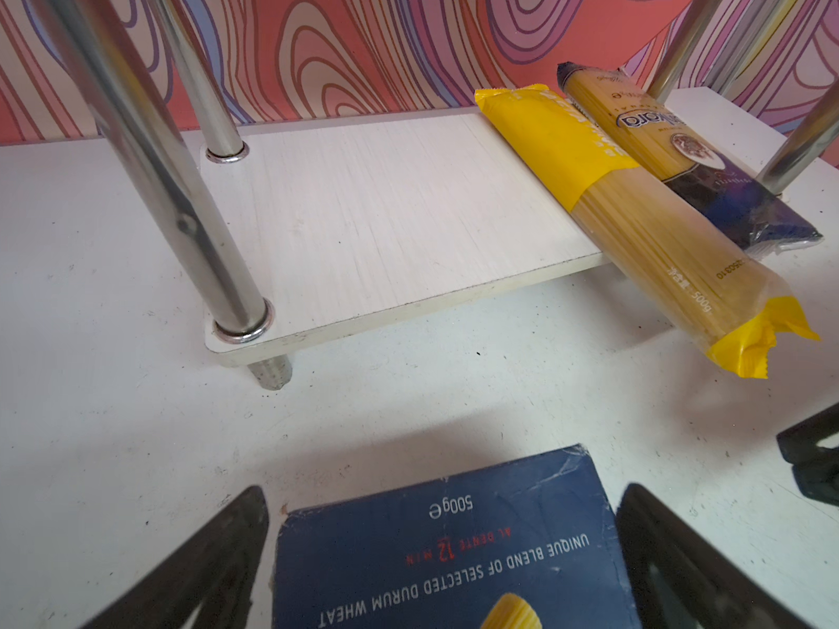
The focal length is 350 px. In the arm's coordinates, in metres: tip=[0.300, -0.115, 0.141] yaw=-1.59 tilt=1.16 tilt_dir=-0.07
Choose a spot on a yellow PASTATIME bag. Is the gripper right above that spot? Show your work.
Yellow PASTATIME bag: at (711, 289)
Where the gripper would land: (419, 542)
Offset right in the picture ~ 0.171 m
Offset up in the picture ~ 0.119 m
Picture right, in the arm's axes = (cos(yaw), sin(yaw)) = (cos(-1.59), sin(-1.59)) = (-0.019, -1.000)
Picture up, in the arm's axes = (-sin(yaw), cos(yaw)) = (1.000, -0.019)
Move = offset right * picture right + offset up * picture up = 0.171 * (-0.019, -1.000) + 0.119 * (1.000, -0.019) = (0.116, -0.173) m
Goal = tip + move = (0.300, -0.115) + (0.116, -0.173) = (0.416, -0.288) m
Distance to move = sqrt(0.116**2 + (-0.173)**2) = 0.208 m
Lined up (within 0.02 m)? 0.208 >= 0.02, so no
